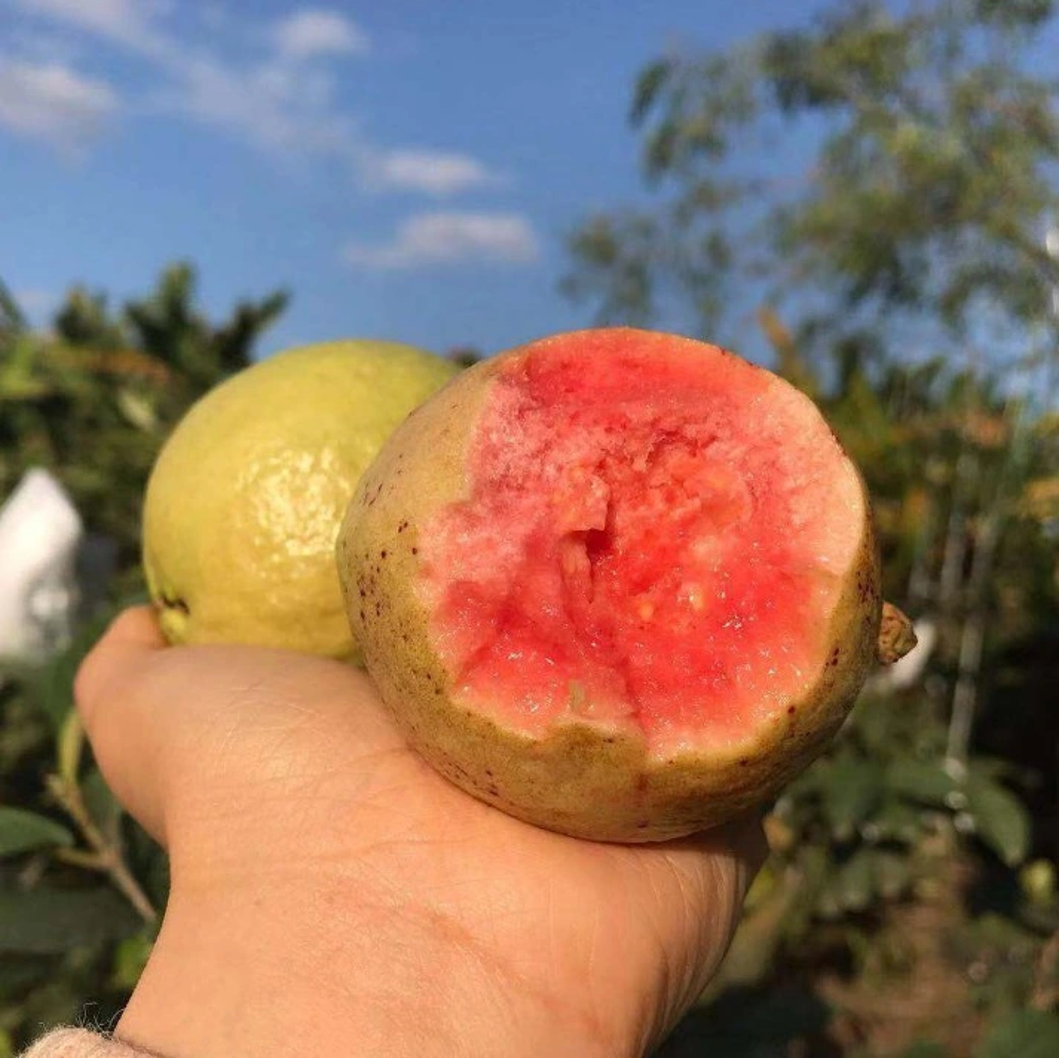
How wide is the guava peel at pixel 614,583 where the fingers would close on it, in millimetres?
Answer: around 71 millimetres
